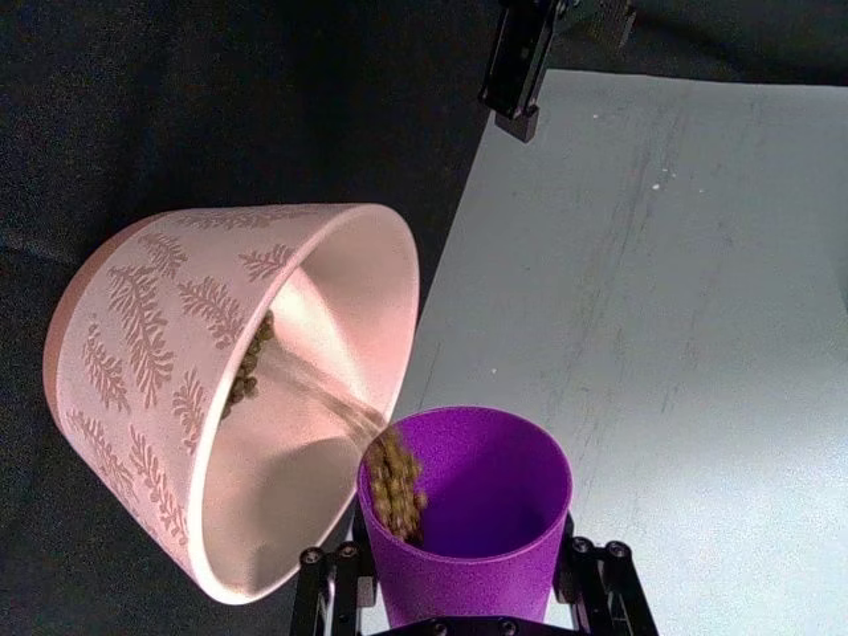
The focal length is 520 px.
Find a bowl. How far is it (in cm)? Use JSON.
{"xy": [160, 333], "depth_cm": 12.9}
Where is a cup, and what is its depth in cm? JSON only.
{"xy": [467, 509], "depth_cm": 16.3}
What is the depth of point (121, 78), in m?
0.153
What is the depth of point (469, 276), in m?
0.795
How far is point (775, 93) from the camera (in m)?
0.718
